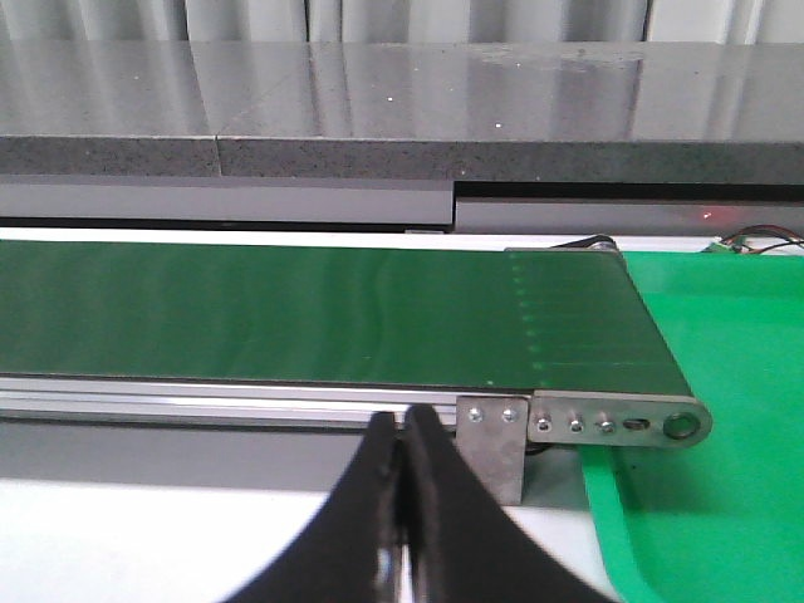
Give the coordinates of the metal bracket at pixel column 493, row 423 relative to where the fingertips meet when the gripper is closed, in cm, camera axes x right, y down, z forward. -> [4.3, 3.4, 18.2]
